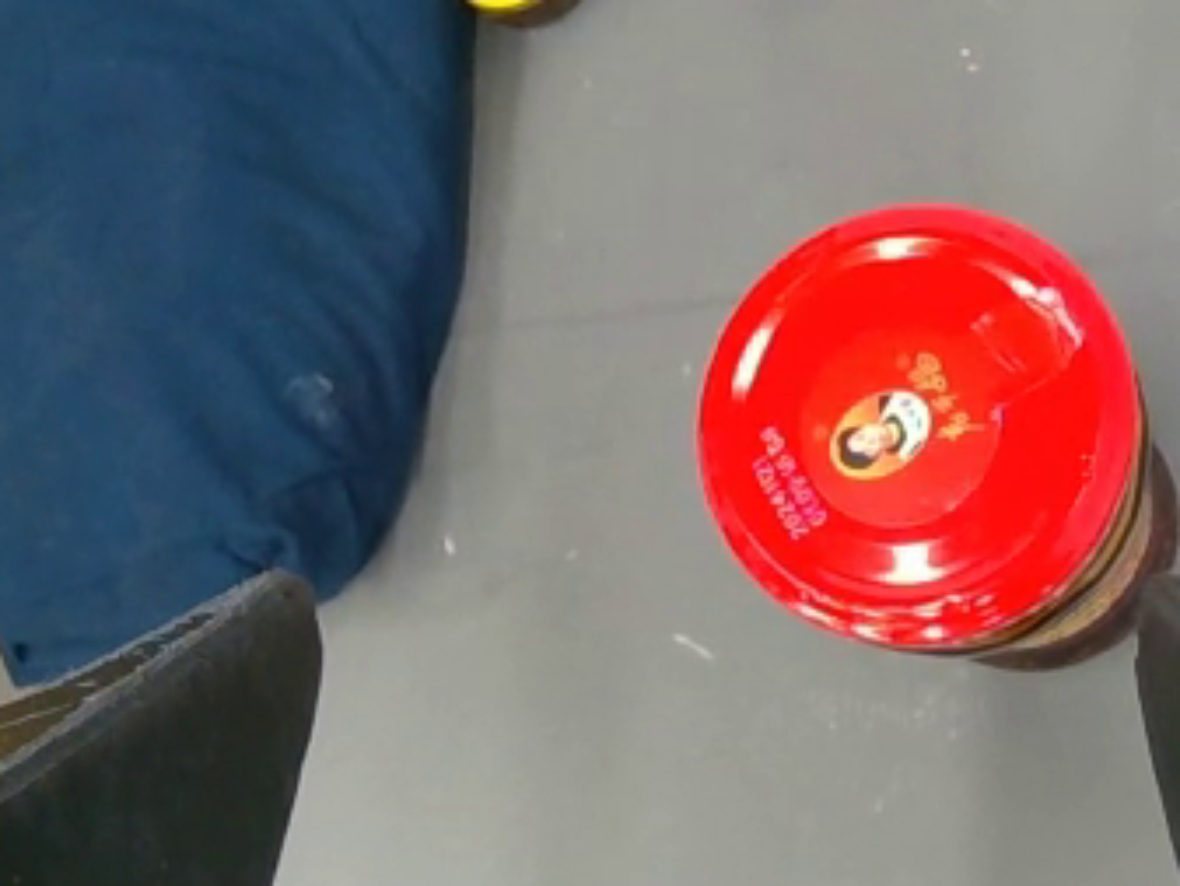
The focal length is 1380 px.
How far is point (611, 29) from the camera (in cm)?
39.5
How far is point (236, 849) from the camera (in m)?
0.125
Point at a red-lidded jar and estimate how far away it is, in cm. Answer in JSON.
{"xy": [936, 474], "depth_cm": 19.6}
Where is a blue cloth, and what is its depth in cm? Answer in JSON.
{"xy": [211, 89], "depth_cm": 39.7}
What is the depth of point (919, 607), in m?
0.195
